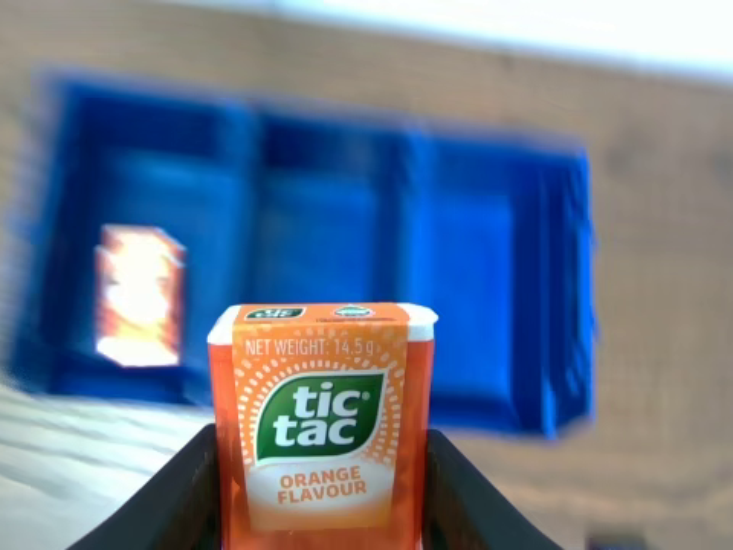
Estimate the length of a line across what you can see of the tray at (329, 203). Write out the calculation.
Physical span ≈ 36.0 cm
Opposite edges: (9, 228), (589, 277)
Apparent span = √((589 - 9)² + (277 - 228)²) = 582 px
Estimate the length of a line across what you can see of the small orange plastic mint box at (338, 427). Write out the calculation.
Physical span ≈ 3.5 cm
Opposite edges: (217, 427), (426, 427)
Apparent span = 426 - 217 = 209 px
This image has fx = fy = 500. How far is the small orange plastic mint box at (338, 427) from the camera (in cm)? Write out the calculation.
Distance from the camera = focal length · physical span / apparent span = 500 · 3.5 / 209 = 8.4 cm
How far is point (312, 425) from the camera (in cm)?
8.2
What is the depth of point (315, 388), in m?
0.081
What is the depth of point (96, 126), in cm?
28.3
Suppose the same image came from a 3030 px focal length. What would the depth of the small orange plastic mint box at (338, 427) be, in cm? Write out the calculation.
Distance from the camera = focal length · physical span / apparent span = 3030 · 3.5 / 209 = 50.7 cm
